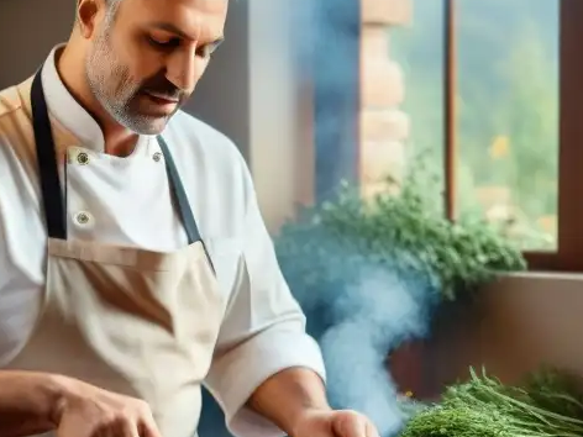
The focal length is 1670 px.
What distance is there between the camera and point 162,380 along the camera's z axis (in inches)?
102

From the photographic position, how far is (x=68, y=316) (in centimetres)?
248

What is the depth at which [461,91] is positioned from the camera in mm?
3807

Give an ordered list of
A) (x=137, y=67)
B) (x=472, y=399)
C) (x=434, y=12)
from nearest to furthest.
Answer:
(x=137, y=67) < (x=472, y=399) < (x=434, y=12)

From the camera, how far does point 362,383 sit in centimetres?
354

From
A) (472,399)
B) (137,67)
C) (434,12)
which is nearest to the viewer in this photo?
(137,67)

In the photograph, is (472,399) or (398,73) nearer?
(472,399)

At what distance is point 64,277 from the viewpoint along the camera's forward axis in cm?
248

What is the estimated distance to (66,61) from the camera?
8.46ft

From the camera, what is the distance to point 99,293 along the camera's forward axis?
2.51 metres

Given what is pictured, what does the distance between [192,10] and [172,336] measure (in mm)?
519

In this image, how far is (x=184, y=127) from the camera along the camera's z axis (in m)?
2.75

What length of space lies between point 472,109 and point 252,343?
4.24ft

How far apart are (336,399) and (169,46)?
1.33 m

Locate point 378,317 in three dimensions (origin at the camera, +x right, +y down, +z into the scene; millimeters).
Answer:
(186, 212, 3556)

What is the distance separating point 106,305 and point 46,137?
269 millimetres

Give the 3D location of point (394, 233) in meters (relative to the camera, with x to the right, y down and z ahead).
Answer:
(0.22, 0.03, 3.58)

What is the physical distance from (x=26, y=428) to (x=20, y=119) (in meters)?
0.57

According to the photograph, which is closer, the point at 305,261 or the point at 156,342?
the point at 156,342

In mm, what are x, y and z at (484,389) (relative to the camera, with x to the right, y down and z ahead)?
(377, 334, 3247)

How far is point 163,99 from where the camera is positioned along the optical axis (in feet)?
8.02

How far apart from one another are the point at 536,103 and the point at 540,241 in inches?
12.0
